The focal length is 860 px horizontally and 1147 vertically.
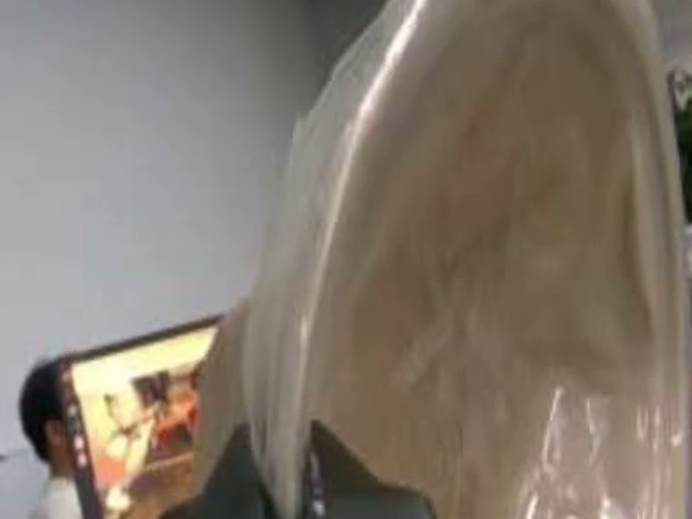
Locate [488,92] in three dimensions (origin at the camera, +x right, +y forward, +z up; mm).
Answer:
(29, 192, 25)

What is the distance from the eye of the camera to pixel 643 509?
220 millimetres

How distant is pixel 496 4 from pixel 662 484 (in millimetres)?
102

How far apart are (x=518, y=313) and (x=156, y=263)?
158.80 inches

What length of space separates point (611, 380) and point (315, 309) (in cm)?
11.2

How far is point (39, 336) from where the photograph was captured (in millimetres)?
3333

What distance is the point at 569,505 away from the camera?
220mm

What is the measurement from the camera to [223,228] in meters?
4.74

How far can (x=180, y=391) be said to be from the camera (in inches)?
57.26

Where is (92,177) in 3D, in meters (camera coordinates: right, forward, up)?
(-1.149, 3.831, 0.282)

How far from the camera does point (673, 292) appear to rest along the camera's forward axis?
225 mm

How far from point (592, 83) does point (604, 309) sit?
4.3 cm

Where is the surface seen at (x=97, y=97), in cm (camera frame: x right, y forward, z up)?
(-116.2, 398.5, 56.7)

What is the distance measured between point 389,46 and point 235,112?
5033mm

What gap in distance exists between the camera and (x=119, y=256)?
388.7 cm

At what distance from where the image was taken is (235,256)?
4.78m

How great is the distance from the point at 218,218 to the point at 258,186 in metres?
0.49

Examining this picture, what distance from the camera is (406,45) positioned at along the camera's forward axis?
159mm
